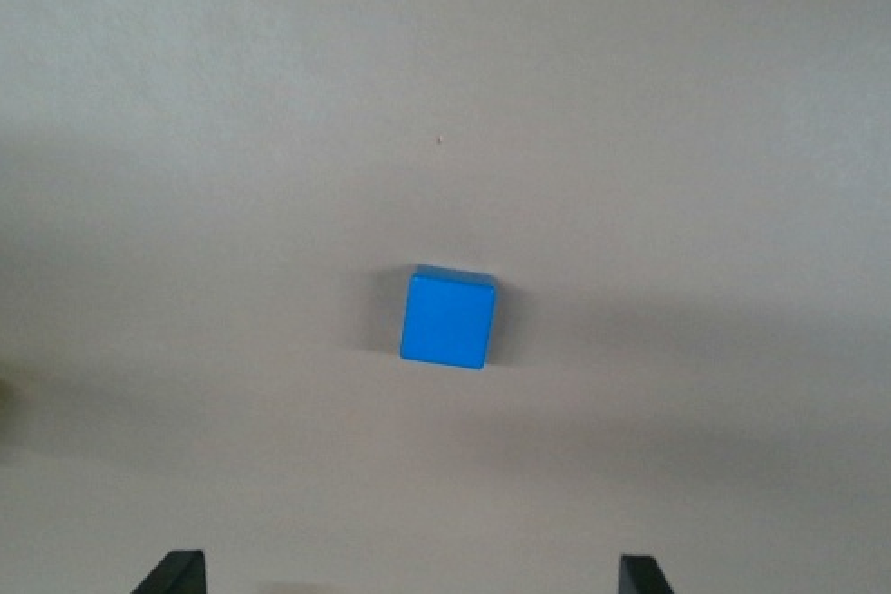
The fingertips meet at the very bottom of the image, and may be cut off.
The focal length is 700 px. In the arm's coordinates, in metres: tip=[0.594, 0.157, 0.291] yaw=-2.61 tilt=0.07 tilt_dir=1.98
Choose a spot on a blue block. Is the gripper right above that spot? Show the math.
Blue block: at (451, 301)
Where the gripper would land: (446, 344)
Error right in the picture: about 0.003 m
Error up in the picture: about 0.025 m
Picture right, in the arm's axes = (cos(yaw), sin(yaw)) = (cos(-2.61), sin(-2.61)) = (-0.862, -0.507)
Picture up, in the arm's axes = (-sin(yaw), cos(yaw)) = (0.507, -0.862)
Move = error right * picture right + error up * picture up = 0.003 * (-0.862, -0.507) + 0.025 * (0.507, -0.862) = (0.010, -0.023) m
Target = tip + move = (0.594, 0.157) + (0.010, -0.023) = (0.604, 0.134) m
Distance to move = sqrt(0.010^2 + (-0.023)^2) = 0.025 m
Lined up (within 0.02 m)? 0.025 >= 0.02, so no
